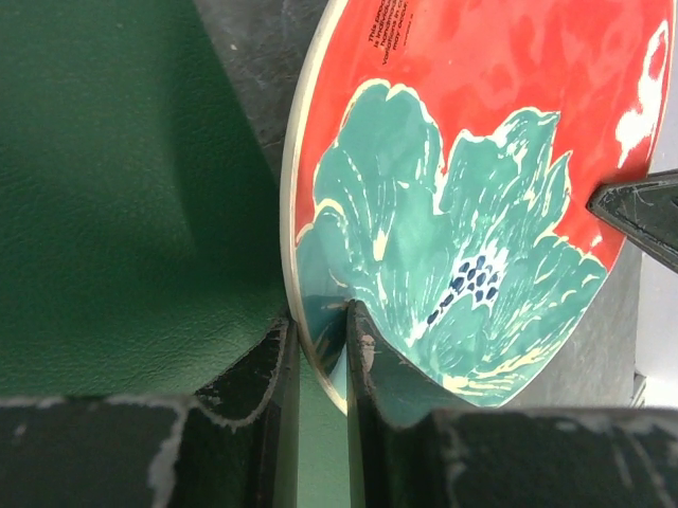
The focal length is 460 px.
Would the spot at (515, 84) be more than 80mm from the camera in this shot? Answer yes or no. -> Yes
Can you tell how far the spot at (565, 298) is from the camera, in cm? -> The camera is 24.2cm from the spot at (565, 298).
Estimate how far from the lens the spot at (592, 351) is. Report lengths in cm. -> Estimated at 43.2cm.
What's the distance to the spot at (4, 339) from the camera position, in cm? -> Roughly 10.6cm from the viewpoint.
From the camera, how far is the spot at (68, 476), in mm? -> I'd estimate 30mm.
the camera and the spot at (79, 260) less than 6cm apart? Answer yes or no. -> No
